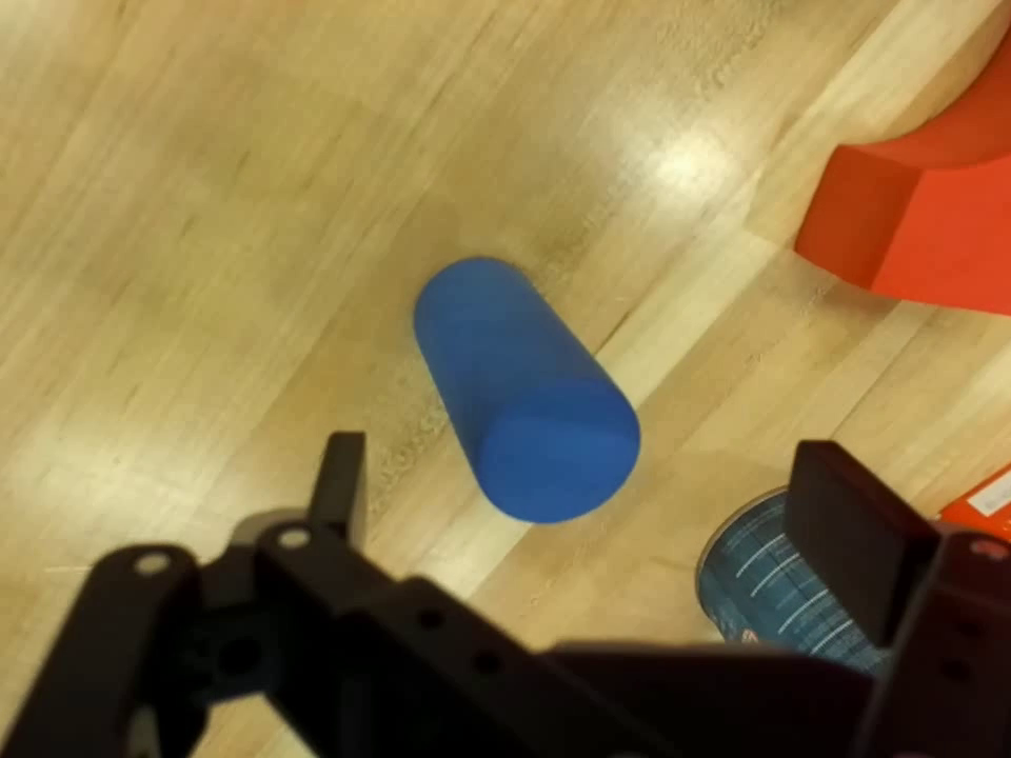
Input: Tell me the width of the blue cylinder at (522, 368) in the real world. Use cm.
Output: approximately 3.5 centimeters
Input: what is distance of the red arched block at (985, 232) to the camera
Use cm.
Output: approximately 20.6 centimeters
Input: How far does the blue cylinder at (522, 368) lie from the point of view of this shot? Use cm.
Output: approximately 16.7 centimeters
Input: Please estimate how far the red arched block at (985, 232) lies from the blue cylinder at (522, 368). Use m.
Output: approximately 0.138 meters
